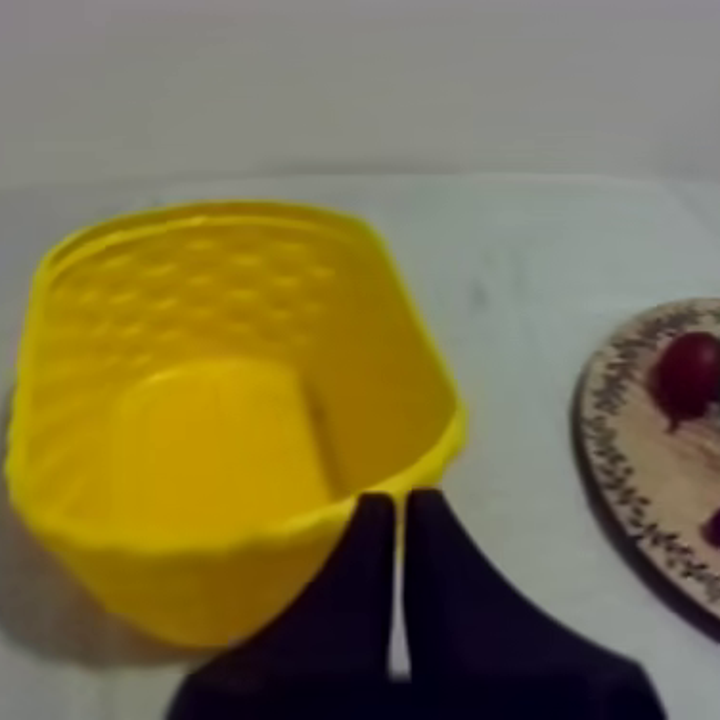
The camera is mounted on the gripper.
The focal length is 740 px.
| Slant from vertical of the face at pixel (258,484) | 90 degrees |
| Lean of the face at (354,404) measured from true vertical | 23 degrees |
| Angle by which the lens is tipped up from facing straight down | 48 degrees |
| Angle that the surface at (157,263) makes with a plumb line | 10 degrees |
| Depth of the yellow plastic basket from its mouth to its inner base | 111mm |
